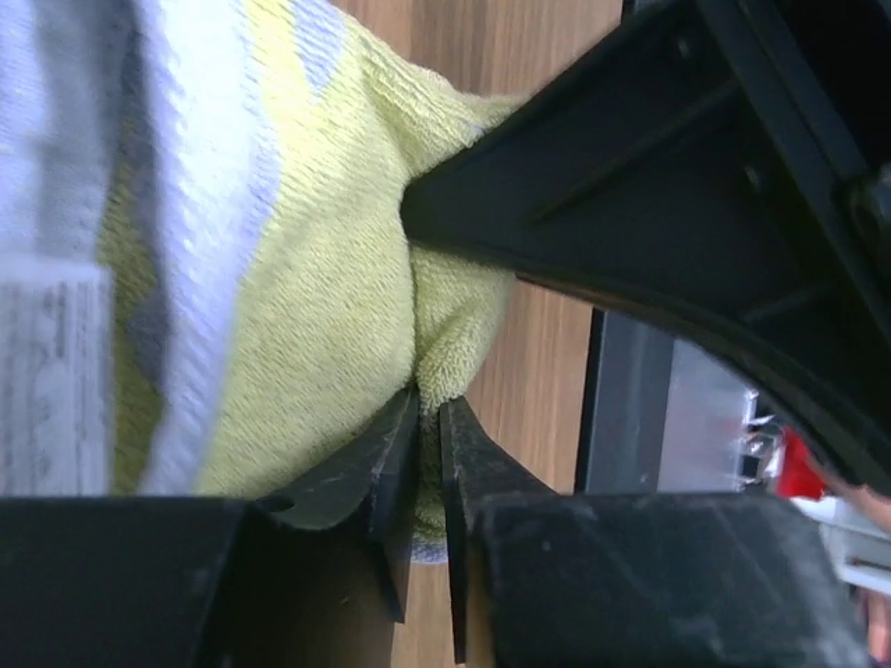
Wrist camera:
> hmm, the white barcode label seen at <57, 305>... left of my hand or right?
Left
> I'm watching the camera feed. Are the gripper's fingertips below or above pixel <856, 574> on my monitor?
Above
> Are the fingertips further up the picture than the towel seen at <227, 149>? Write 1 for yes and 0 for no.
0
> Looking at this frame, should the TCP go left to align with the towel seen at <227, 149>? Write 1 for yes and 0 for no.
1
